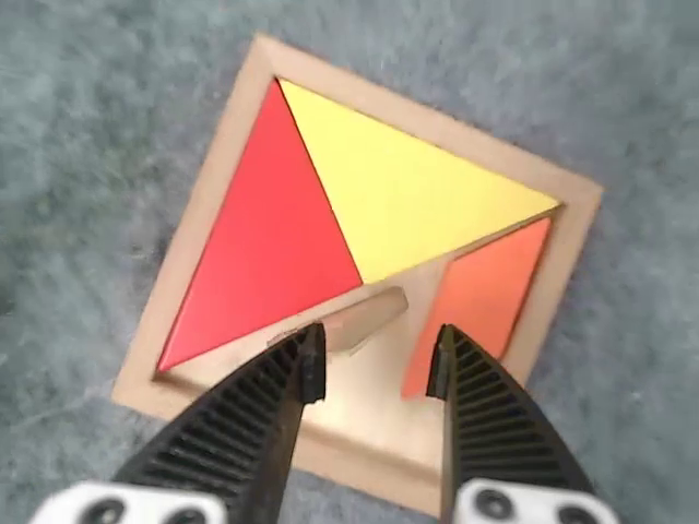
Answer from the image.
### Looking at this photo, what's the depth of the spot at pixel 292,231 in metres?
Approx. 0.16 m.

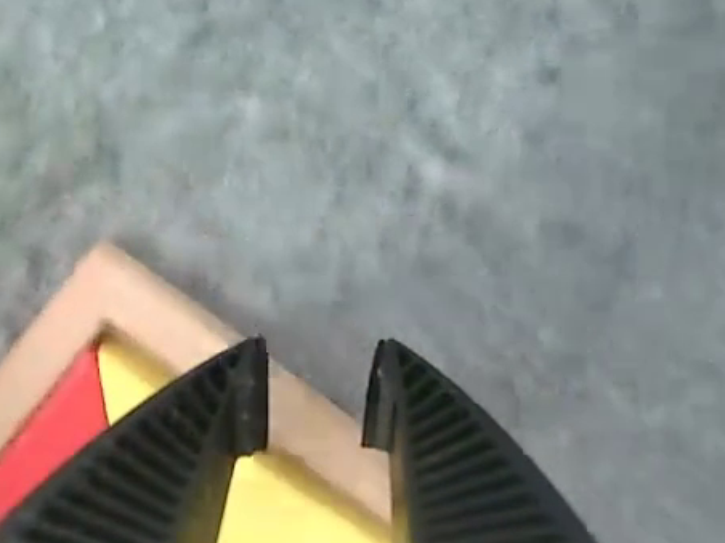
### Looking at this photo, what's the depth of the spot at pixel 2,332 in metres?
Approx. 0.14 m.

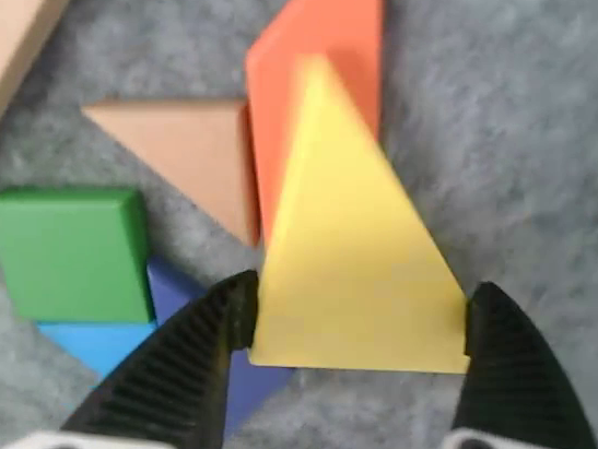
### Looking at this photo, what's the depth of the spot at pixel 11,69 in metres?
Approx. 0.10 m.

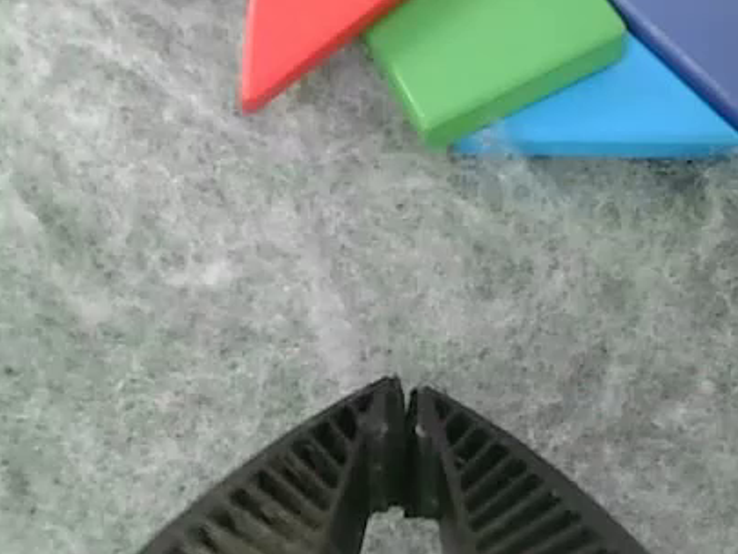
### Looking at this photo, what's the depth of the spot at pixel 576,447 in metres?
Approx. 0.14 m.

